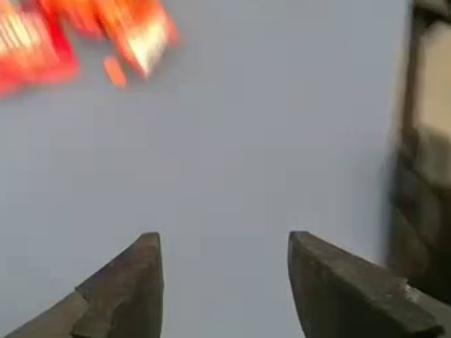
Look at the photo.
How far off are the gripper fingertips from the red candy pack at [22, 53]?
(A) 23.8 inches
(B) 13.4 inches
B
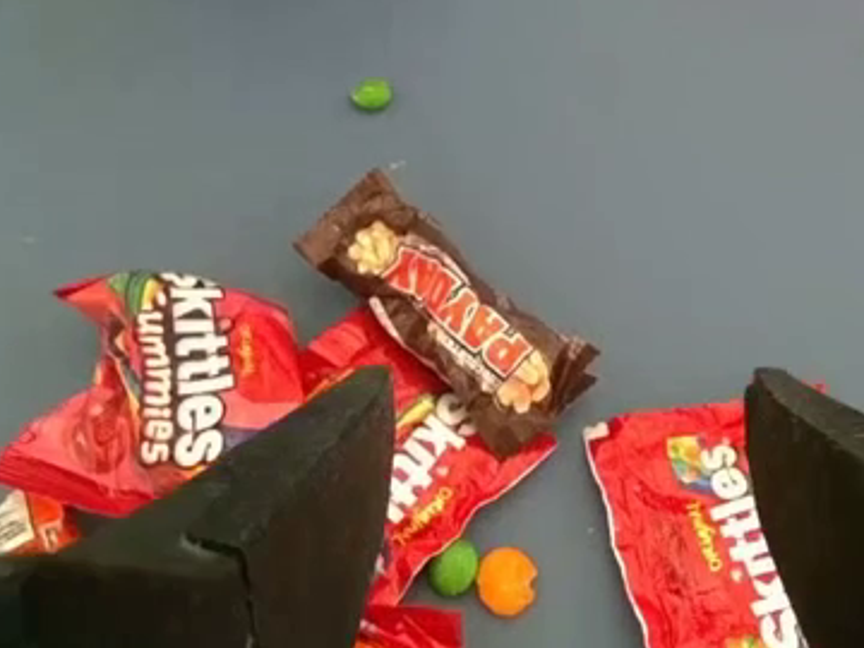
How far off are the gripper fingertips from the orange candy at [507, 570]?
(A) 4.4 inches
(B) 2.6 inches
A
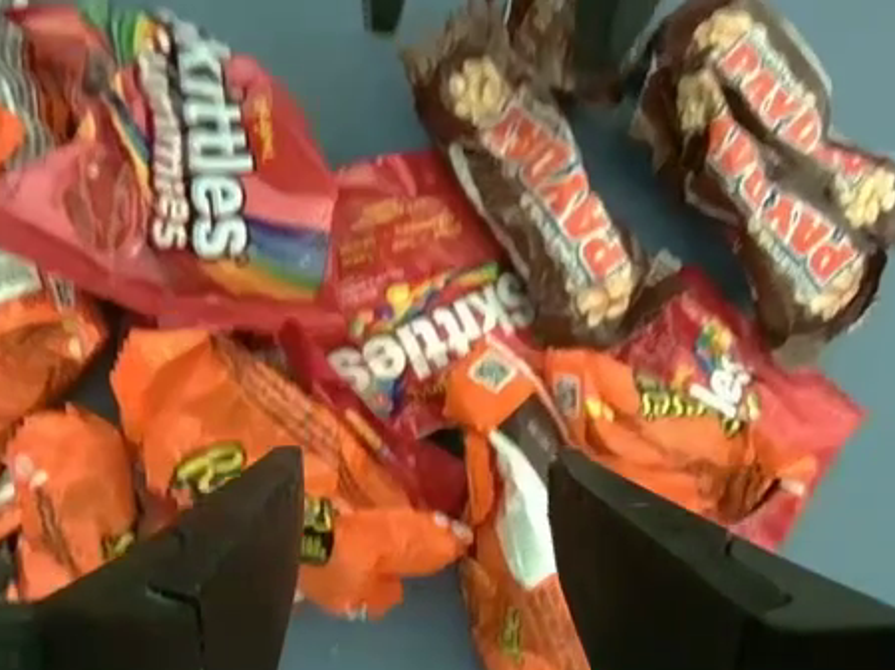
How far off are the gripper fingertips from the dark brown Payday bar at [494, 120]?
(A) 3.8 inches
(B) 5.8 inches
A
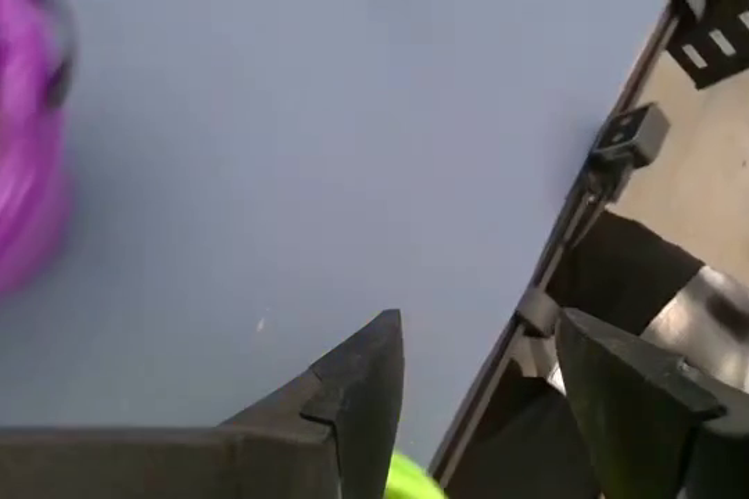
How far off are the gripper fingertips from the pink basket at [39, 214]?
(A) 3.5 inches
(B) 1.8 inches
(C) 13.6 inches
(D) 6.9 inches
D
